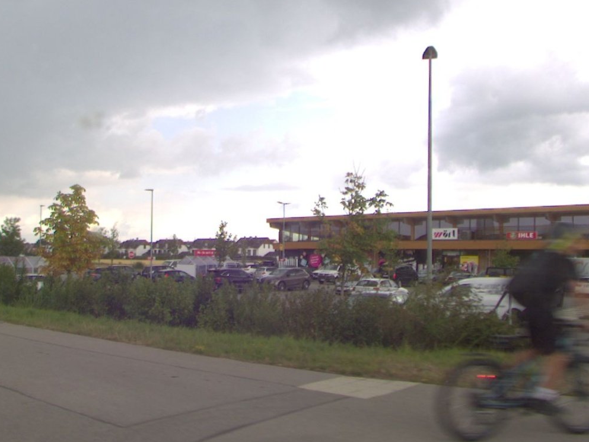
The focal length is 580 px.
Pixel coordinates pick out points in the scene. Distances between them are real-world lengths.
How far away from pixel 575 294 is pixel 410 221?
254 ft

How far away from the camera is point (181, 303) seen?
14281 mm

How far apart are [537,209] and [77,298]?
6137 cm

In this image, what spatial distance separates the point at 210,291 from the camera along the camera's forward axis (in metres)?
16.1

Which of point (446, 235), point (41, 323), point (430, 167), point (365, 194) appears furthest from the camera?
point (446, 235)

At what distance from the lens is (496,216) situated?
7247 centimetres

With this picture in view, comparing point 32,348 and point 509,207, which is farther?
point 509,207

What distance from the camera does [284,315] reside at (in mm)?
13882

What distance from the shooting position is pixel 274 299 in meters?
14.7

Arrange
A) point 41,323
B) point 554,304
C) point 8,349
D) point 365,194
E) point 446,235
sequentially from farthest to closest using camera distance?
point 446,235
point 365,194
point 41,323
point 8,349
point 554,304

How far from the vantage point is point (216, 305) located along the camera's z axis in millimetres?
14530

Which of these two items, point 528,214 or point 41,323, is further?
point 528,214

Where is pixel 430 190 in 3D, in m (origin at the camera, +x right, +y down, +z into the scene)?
(3.81, -0.81, 17.09)

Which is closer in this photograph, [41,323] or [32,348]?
[32,348]

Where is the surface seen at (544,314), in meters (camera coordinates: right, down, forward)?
(1.79, 0.65, 4.41)

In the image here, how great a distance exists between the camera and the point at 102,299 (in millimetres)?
15831

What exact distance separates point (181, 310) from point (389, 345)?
18.3ft

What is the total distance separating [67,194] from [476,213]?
194ft

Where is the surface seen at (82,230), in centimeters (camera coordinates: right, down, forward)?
(-826, 36, 2195)

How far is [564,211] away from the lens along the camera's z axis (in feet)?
220

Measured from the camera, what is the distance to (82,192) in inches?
896

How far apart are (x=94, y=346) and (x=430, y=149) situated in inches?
449

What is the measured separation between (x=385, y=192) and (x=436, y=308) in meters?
4.54
